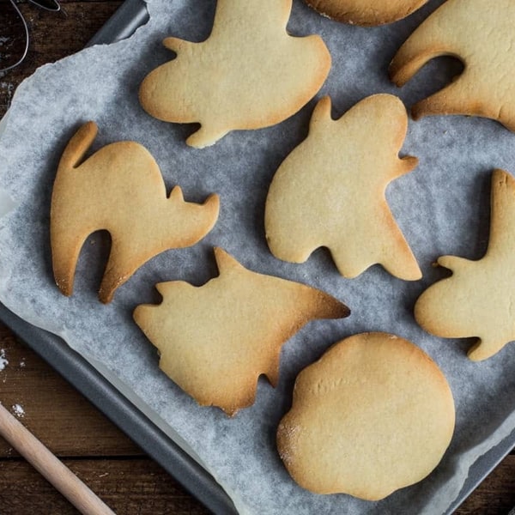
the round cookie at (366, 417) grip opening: 0.068 metres
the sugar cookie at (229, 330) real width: 0.059 metres
